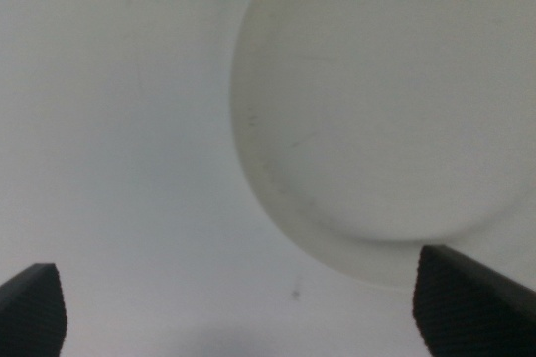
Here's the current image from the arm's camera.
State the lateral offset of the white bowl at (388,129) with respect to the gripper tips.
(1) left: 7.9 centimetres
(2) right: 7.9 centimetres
2

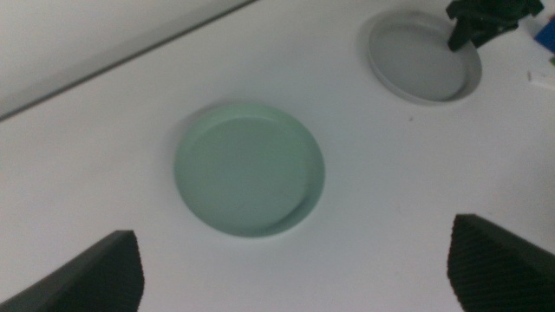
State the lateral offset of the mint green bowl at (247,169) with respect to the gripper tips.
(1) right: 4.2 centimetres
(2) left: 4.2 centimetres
2

